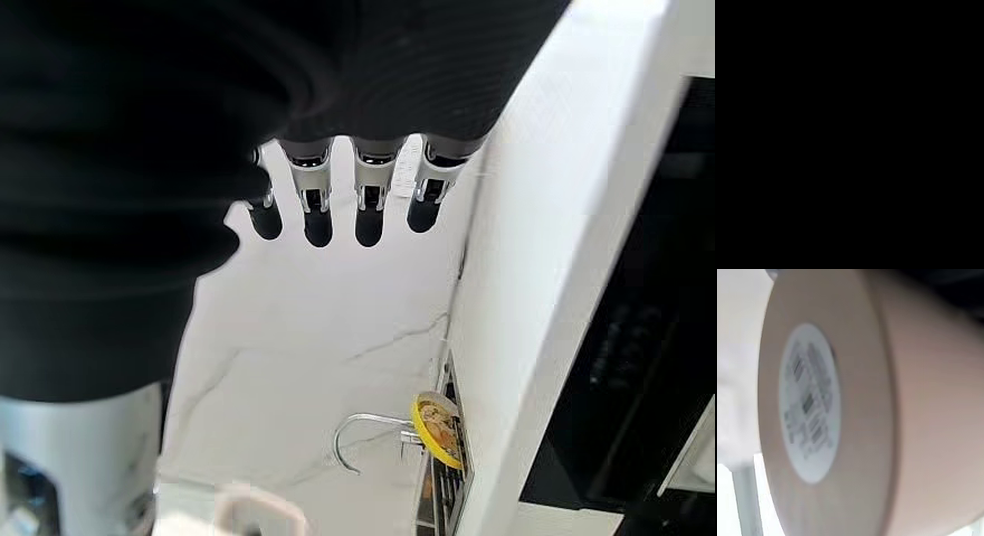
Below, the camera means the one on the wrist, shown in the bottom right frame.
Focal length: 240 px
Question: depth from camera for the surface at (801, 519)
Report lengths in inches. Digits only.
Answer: 3.5

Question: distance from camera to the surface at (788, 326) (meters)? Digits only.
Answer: 0.082

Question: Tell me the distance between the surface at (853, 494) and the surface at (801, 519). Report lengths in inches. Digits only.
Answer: 1.4

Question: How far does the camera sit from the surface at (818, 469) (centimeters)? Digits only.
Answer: 7.5

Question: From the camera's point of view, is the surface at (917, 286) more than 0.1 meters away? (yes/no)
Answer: no

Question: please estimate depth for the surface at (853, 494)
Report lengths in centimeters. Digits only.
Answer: 6.3

